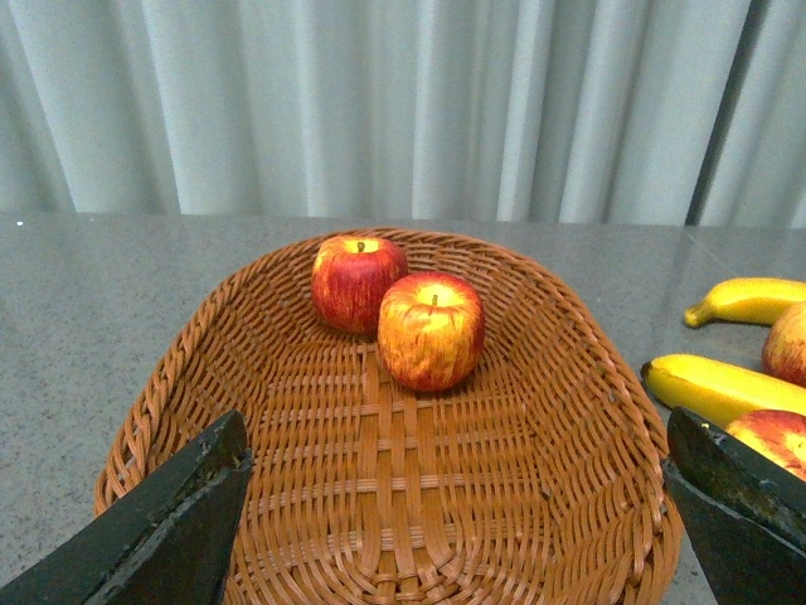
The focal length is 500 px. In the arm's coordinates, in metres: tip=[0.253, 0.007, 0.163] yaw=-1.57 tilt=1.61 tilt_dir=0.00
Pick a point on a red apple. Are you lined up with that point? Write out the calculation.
Red apple: at (432, 311)
Spot straight below the gripper: below the image
Error right in the image: about 0.011 m
Error up in the image: about 0.179 m
Image right, in the arm's axes = (cos(yaw), sin(yaw)) = (cos(-1.57), sin(-1.57)) = (0.001, -1.000)
Image up, in the arm's axes = (-sin(yaw), cos(yaw)) = (1.000, 0.001)
Move = error right * image right + error up * image up = 0.011 * (0.001, -1.000) + 0.179 * (1.000, 0.001) = (0.179, -0.011) m
Goal = tip + move = (0.253, 0.007) + (0.179, -0.011) = (0.432, -0.004) m
Distance to move = sqrt(0.179^2 + (-0.011)^2) = 0.179 m
Lined up (within 0.02 m)? 0.179 >= 0.02, so no
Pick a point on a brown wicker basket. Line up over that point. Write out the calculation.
Brown wicker basket: at (508, 488)
Spot straight below the gripper: below the image
Error right in the image: about 0.050 m
Error up in the image: about 0.107 m
Image right, in the arm's axes = (cos(yaw), sin(yaw)) = (cos(-1.57), sin(-1.57)) = (0.001, -1.000)
Image up, in the arm's axes = (-sin(yaw), cos(yaw)) = (1.000, 0.001)
Move = error right * image right + error up * image up = 0.050 * (0.001, -1.000) + 0.107 * (1.000, 0.001) = (0.107, -0.050) m
Goal = tip + move = (0.253, 0.007) + (0.107, -0.050) = (0.360, -0.043) m
Distance to move = sqrt(0.107^2 + (-0.050)^2) = 0.118 m
Lined up already (within 0.02 m)? 0.118 >= 0.02, so no
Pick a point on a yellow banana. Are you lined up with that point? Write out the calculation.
Yellow banana: at (739, 299)
Spot straight below the gripper: below the image
Error right in the image: about 0.279 m
Error up in the image: about 0.294 m
Image right, in the arm's axes = (cos(yaw), sin(yaw)) = (cos(-1.57), sin(-1.57)) = (0.001, -1.000)
Image up, in the arm's axes = (-sin(yaw), cos(yaw)) = (1.000, 0.001)
Move = error right * image right + error up * image up = 0.279 * (0.001, -1.000) + 0.294 * (1.000, 0.001) = (0.294, -0.279) m
Goal = tip + move = (0.253, 0.007) + (0.294, -0.279) = (0.547, -0.272) m
Distance to move = sqrt(0.294^2 + (-0.279)^2) = 0.405 m
Lined up (within 0.02 m)? 0.405 >= 0.02, so no
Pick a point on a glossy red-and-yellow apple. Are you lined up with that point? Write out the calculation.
Glossy red-and-yellow apple: at (773, 434)
Spot straight below the gripper: below the image
Error right in the image: about 0.170 m
Error up in the image: about 0.102 m
Image right, in the arm's axes = (cos(yaw), sin(yaw)) = (cos(-1.57), sin(-1.57)) = (0.001, -1.000)
Image up, in the arm's axes = (-sin(yaw), cos(yaw)) = (1.000, 0.001)
Move = error right * image right + error up * image up = 0.170 * (0.001, -1.000) + 0.102 * (1.000, 0.001) = (0.102, -0.170) m
Goal = tip + move = (0.253, 0.007) + (0.102, -0.170) = (0.355, -0.163) m
Distance to move = sqrt(0.102^2 + (-0.170)^2) = 0.198 m
Lined up (within 0.02 m)? 0.198 >= 0.02, so no
